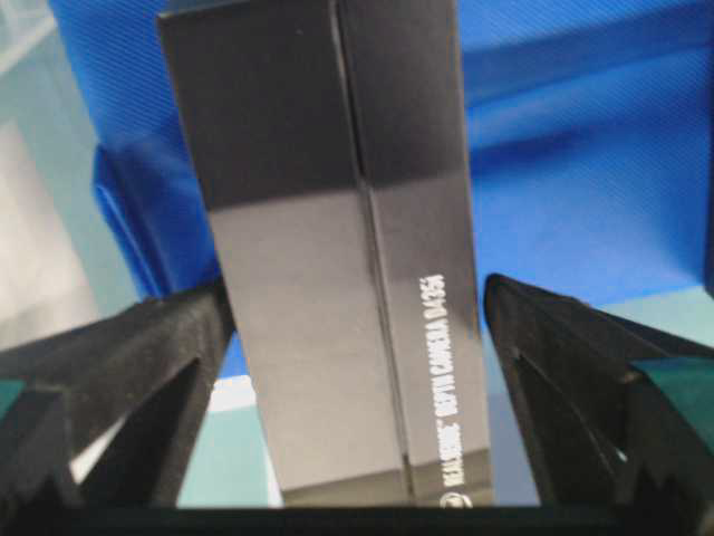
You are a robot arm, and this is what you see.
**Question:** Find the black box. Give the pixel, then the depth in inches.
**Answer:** (336, 257), 5.5 inches

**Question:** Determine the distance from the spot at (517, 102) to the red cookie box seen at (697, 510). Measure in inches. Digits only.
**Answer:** not found

